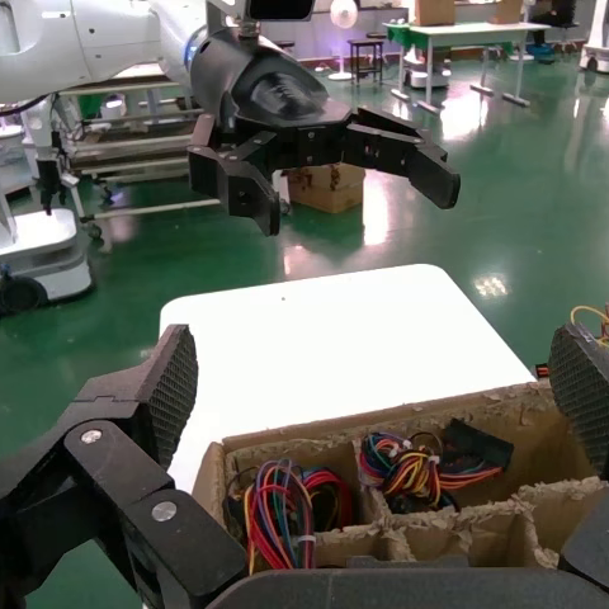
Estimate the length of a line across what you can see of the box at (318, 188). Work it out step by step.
True size ≈ 42.2 cm
Opposite edges: (289, 188), (363, 188)
Apparent size = 363 − 289 = 74 px
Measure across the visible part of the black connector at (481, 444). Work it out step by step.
True size ≈ 5.1 cm
Opposite edges: (443, 439), (512, 448)
Apparent size = √((512 − 443)² + (448 − 439)²) = 70 px
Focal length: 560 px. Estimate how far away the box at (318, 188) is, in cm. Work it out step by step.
Depth = focal length × true size / apparent size = 560 × 42.2 / 74 = 319.4 cm
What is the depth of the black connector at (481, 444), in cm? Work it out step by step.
Depth = focal length × true size / apparent size = 560 × 5.1 / 70 = 40.8 cm
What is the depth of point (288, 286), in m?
1.120
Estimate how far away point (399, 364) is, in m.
0.900
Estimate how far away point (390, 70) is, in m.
5.988
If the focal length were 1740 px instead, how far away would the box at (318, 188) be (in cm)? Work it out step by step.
Depth = focal length × true size / apparent size = 1740 × 42.2 / 74 = 992.3 cm
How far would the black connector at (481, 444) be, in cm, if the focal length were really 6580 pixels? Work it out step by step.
Depth = focal length × true size / apparent size = 6580 × 5.1 / 70 = 479.4 cm
